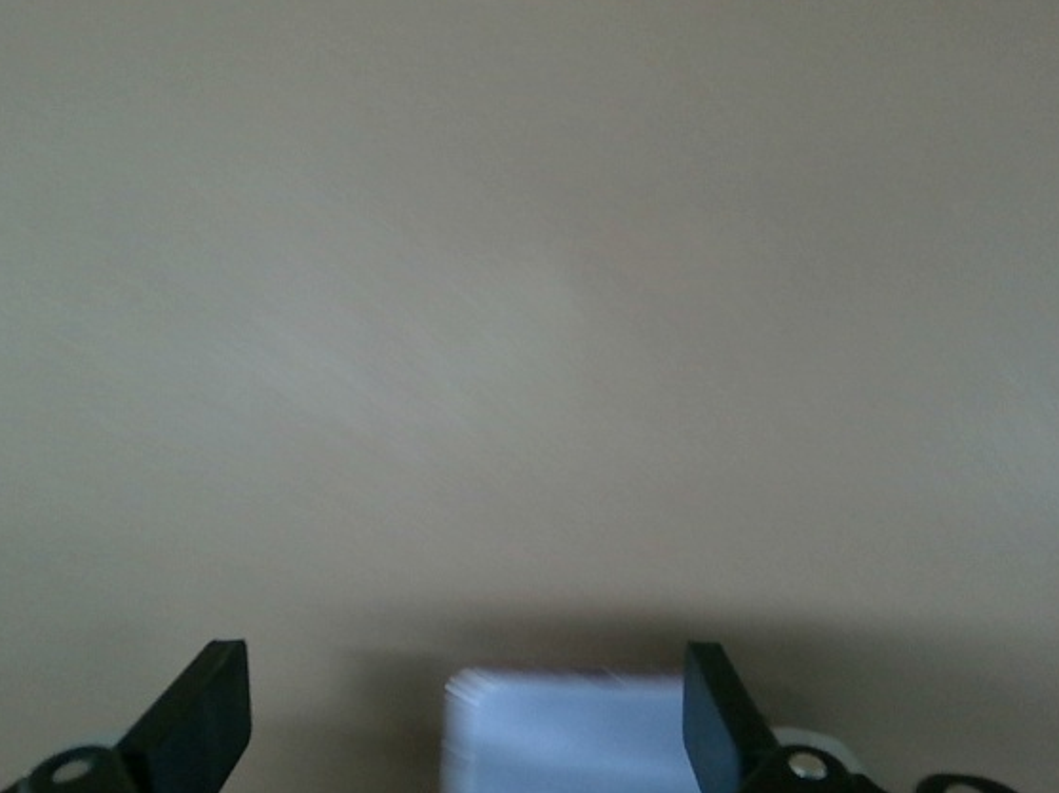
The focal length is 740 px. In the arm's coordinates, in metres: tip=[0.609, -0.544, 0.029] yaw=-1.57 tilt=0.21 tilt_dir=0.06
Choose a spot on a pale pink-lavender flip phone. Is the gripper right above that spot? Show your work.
Pale pink-lavender flip phone: at (565, 754)
Spot straight below the gripper: (478, 624)
Gap right in the image ≈ 0.023 m
Gap up in the image ≈ -0.030 m
Image right, in the arm's axes = (cos(yaw), sin(yaw)) = (cos(-1.57), sin(-1.57)) = (0.001, -1.000)
Image up, in the arm's axes = (-sin(yaw), cos(yaw)) = (1.000, 0.001)
Move = gap right × image right + gap up × image up = 0.023 × (0.001, -1.000) + (-0.030) × (1.000, 0.001) = (-0.030, -0.023) m
New position = tip + move = (0.609, -0.544) + (-0.030, -0.023) = (0.579, -0.567) m
Length of the move = √((-0.030)² + (-0.023)²) = 0.038 m
Lined up (within 0.02 m)? 0.038 ≥ 0.02, so no
